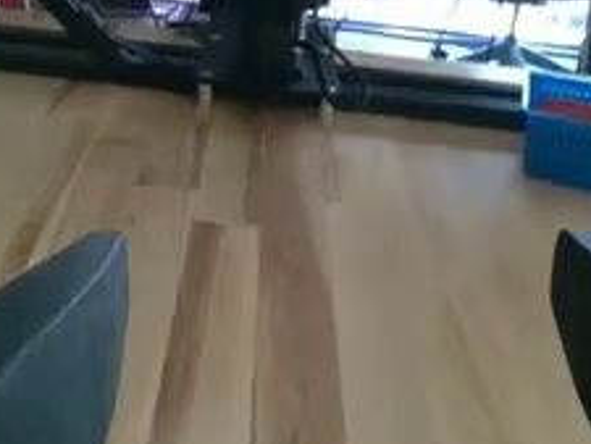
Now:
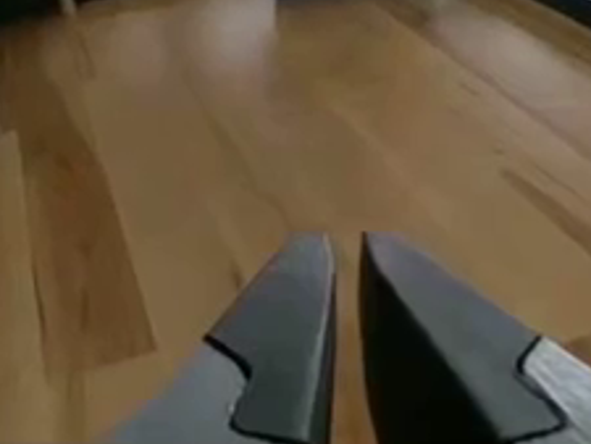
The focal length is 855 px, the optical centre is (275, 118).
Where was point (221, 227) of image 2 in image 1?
[434, 414]
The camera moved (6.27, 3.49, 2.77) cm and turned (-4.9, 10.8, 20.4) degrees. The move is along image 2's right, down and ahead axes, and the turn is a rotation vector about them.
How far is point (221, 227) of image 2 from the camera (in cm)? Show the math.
Same point in image 1: (434, 414)
Lens distortion: small
Corrected for the turn = (434, 414) rotated by (4.9, -10.8, -20.4) degrees = (348, 287)
Parallax in x = 348 - 221 = 127 px
Pixels from centre = 348 - 275 = 73 px
Depth = (focal length · move right - pixels from centre · move ahead) / parallax = (855 · 6.27 - 73 · 2.77) / 127 = (5360.85 - 202.21) / 127 = 5158.64 / 127 = 40.6 cm
